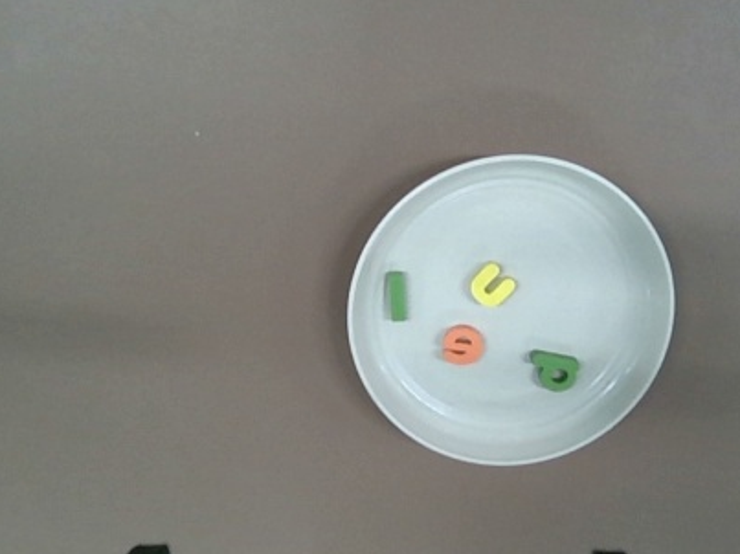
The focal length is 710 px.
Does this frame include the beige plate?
Yep.

